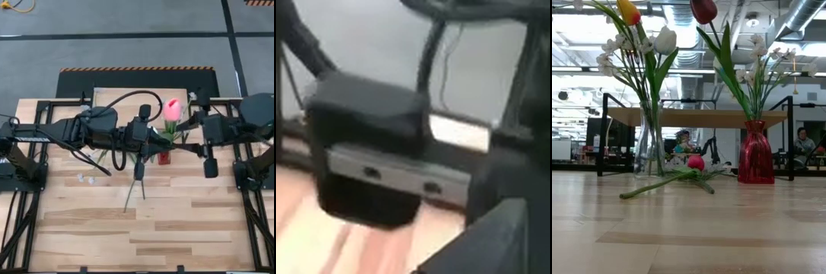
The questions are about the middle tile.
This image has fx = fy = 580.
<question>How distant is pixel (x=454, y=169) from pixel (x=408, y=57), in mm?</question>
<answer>about 2421 mm</answer>
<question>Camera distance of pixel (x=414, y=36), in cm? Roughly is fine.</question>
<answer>about 270 cm</answer>
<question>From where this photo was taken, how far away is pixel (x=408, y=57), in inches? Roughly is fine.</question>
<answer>about 102 in</answer>
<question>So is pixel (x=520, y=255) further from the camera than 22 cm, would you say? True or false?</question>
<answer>false</answer>
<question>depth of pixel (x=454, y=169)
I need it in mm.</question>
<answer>about 184 mm</answer>
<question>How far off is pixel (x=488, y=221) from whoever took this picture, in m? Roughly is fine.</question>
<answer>about 0.09 m</answer>
